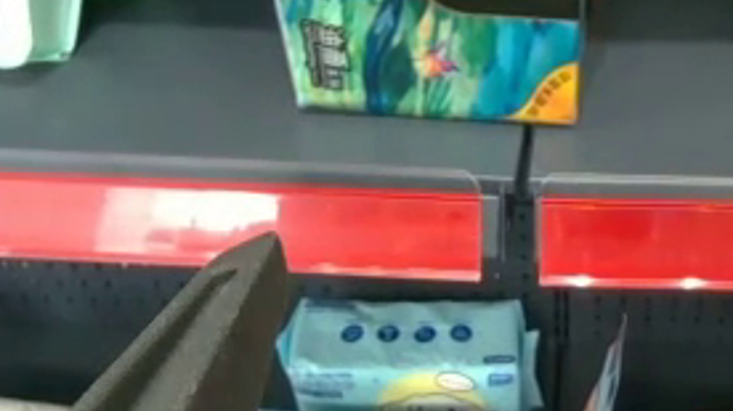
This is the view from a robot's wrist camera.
Q1. How far is the spot at pixel x=168, y=139 from me, looking through this camera?
A1. 438 millimeters

Q2. Could you estimate how far the spot at pixel x=532, y=208 is from the camera?
A2. 397 millimeters

Q3. The spot at pixel x=73, y=364 — depth?
A3. 888 millimeters

Q4. Could you tell me how far apart the spot at pixel x=532, y=208 and the spot at pixel x=375, y=396 really are?
A4. 361 millimeters

